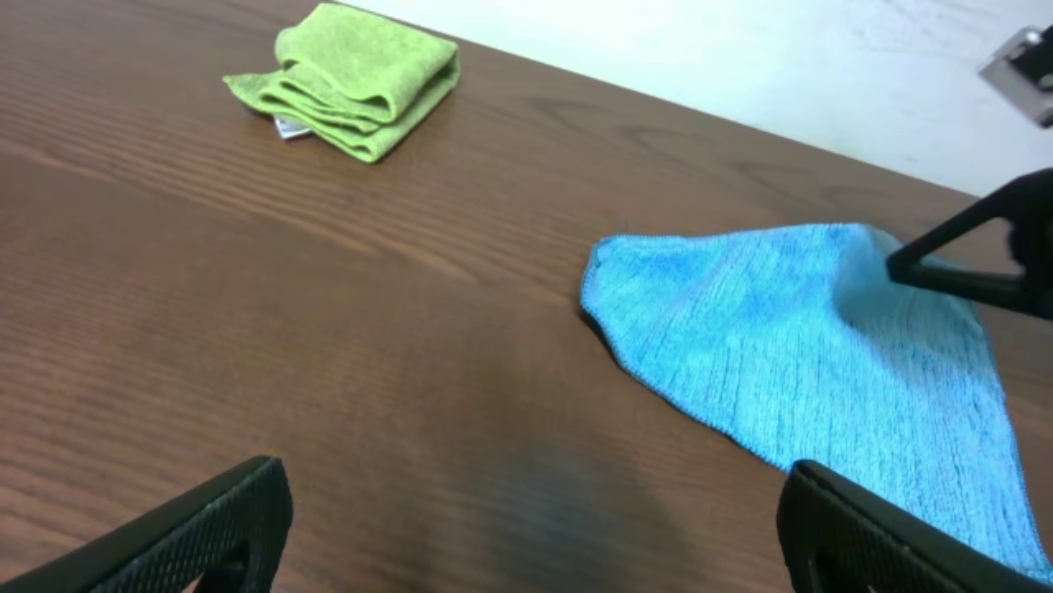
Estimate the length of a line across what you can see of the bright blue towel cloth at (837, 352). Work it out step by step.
True span ≈ 28.9 cm
Edges: (596, 248), (1010, 428)
Span in pixels = √((1010 - 596)² + (428 - 248)²) = 451 px
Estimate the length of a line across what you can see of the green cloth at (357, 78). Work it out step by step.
True span ≈ 12.5 cm
Edges: (276, 40), (430, 112)
Span in pixels = √((430 - 276)² + (112 - 40)²) = 170 px
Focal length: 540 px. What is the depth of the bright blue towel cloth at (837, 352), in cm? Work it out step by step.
Distance = focal length · true span / span in pixels = 540 · 28.9 / 451 = 34.6 cm
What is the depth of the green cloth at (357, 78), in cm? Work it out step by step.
Distance = focal length · true span / span in pixels = 540 · 12.5 / 170 = 39.7 cm
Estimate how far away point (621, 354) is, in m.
0.30
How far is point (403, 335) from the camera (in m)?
0.28
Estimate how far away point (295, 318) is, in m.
0.27
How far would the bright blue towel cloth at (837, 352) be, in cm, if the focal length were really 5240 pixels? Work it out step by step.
Distance = focal length · true span / span in pixels = 5240 · 28.9 / 451 = 335.8 cm
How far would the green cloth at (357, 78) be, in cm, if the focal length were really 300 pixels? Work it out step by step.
Distance = focal length · true span / span in pixels = 300 · 12.5 / 170 = 22.1 cm
